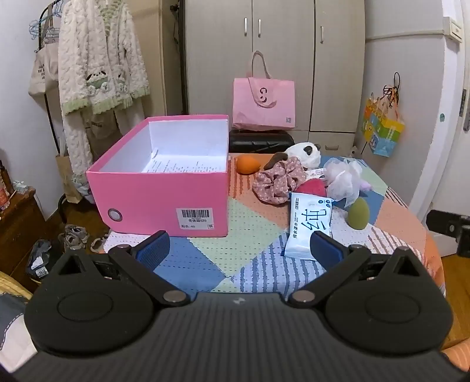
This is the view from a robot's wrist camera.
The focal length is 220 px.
**Give the 3D coordinates of the floral scrunchie relative to the camera origin, in metres, with the axis convention x right, y down, z forward.**
(0.073, 0.001, 0.384)

**Using a camera-centered coordinate system with x right, y down, z forward, where is the panda plush, in metres?**
(0.137, -0.056, 0.435)

**I need the 3D location of the orange sponge in the camera's coordinate frame (x right, y down, z forward). What is it in metres?**
(0.022, -0.035, 0.471)

